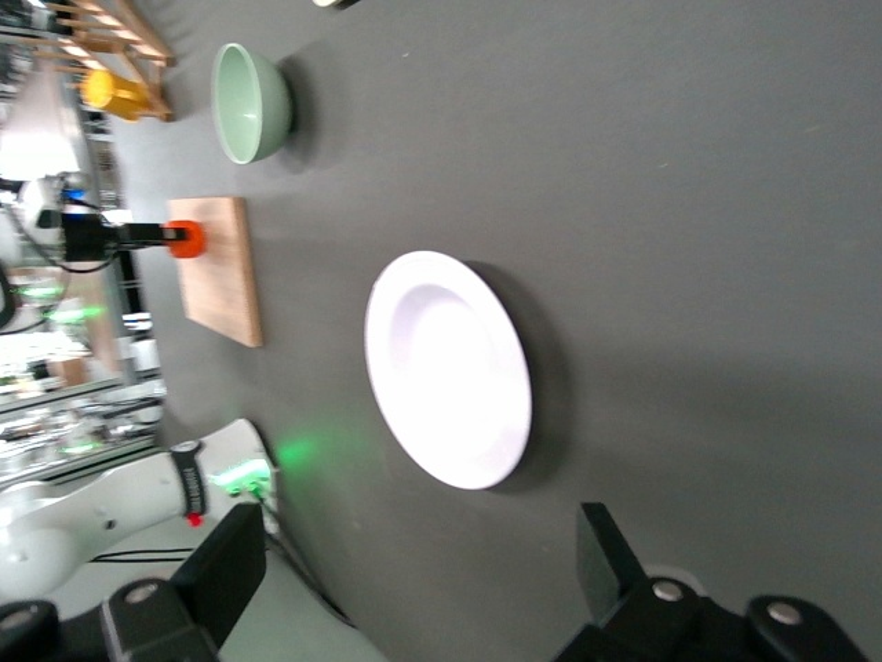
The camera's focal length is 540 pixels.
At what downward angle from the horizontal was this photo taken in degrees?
~39 deg
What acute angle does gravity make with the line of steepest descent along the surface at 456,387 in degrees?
~87 deg
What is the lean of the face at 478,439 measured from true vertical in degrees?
~67 deg
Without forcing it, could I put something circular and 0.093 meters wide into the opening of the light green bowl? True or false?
true
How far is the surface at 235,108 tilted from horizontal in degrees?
~31 deg
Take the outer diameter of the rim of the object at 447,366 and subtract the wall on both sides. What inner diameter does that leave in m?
~0.198 meters
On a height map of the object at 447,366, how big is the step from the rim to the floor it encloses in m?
~0.027 meters
